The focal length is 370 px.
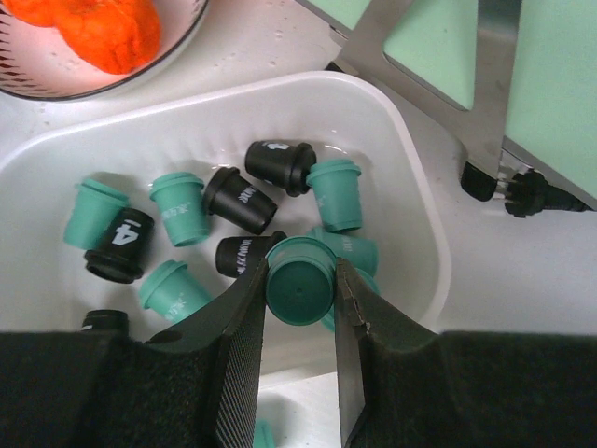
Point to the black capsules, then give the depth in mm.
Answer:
(242, 200), 229 mm

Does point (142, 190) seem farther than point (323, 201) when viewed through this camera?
Yes

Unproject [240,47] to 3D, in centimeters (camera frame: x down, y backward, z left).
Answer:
(-14.9, -30.4, 5.1)

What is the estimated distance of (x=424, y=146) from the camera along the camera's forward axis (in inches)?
10.36

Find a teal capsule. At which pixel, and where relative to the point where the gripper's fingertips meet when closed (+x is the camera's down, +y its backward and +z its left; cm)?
(299, 287), offset (0.3, 2.4, -0.5)

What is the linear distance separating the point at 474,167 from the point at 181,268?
0.652ft

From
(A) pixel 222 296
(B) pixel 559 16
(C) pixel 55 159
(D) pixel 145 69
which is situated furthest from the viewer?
(D) pixel 145 69

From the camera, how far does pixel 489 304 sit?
22.7cm

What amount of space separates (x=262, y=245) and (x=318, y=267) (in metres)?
0.10

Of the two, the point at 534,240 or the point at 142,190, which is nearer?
the point at 534,240

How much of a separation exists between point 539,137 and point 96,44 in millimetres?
290

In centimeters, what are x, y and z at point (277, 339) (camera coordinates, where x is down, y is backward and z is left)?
(7.1, -22.9, 1.5)

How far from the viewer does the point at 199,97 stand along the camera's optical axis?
213mm

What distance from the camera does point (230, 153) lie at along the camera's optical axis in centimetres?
26.1

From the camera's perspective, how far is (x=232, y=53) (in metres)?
0.30

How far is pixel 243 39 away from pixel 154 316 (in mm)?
231

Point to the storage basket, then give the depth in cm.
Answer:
(415, 211), 19.7 cm

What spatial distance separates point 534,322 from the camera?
222mm

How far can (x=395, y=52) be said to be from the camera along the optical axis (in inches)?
8.88

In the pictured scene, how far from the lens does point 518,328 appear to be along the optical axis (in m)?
0.22
